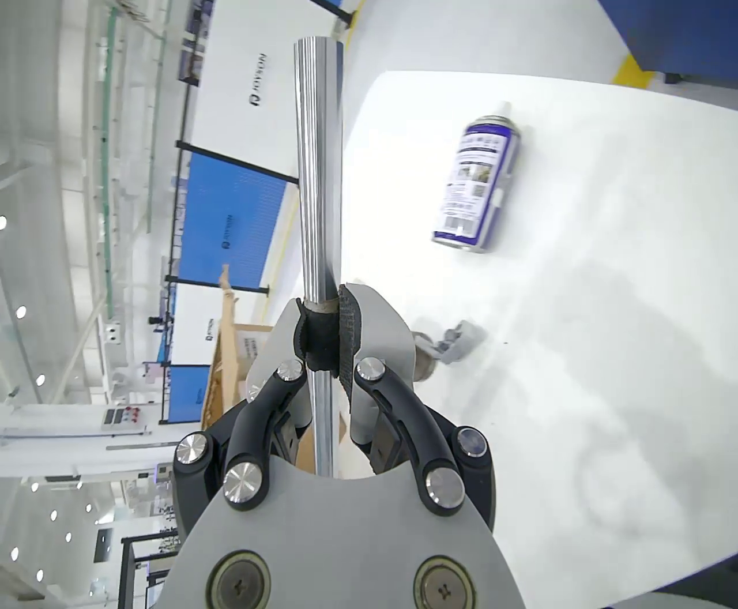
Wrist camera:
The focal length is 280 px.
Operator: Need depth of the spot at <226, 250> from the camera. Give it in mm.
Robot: I'd estimate 3003 millimeters.
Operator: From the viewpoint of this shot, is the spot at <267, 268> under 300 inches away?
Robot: yes
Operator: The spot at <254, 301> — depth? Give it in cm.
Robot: I'd estimate 349.3 centimeters.
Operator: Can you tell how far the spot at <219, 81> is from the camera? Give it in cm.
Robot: Around 216.3 centimeters.
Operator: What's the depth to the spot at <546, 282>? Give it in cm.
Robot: Around 18.6 centimeters.
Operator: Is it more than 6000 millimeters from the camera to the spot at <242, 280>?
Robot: no
